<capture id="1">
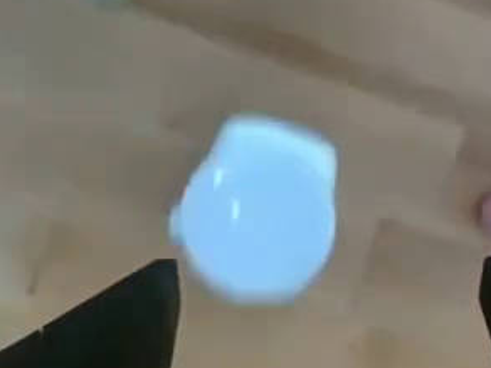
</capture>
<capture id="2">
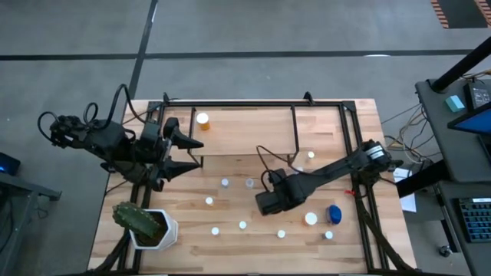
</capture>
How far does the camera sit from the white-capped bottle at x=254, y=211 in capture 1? 0.135 m
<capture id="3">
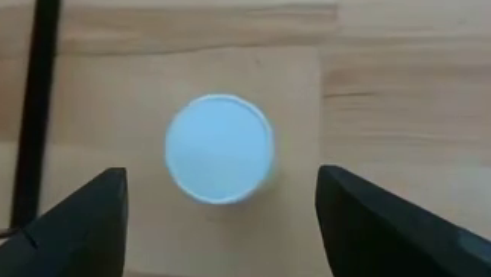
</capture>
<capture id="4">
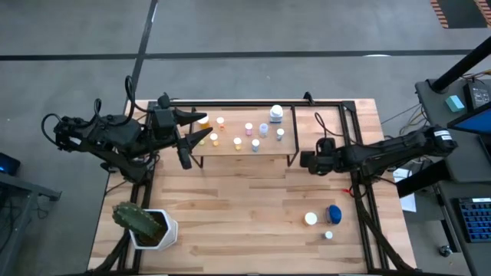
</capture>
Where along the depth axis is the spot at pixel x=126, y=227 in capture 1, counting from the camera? 0.232 m
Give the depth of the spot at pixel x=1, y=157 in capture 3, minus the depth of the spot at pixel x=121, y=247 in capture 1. -0.038 m
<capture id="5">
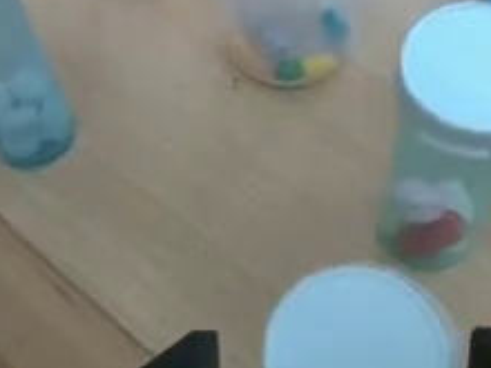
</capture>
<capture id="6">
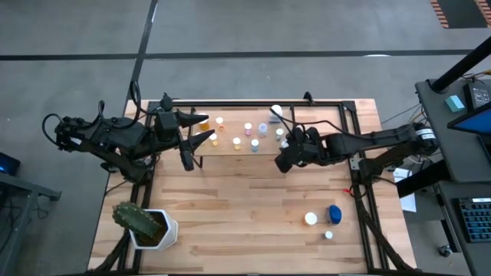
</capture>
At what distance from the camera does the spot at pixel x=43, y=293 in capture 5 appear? 0.328 m
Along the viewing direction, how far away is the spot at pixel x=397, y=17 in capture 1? 0.211 m
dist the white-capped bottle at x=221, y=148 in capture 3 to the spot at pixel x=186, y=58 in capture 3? 0.078 m
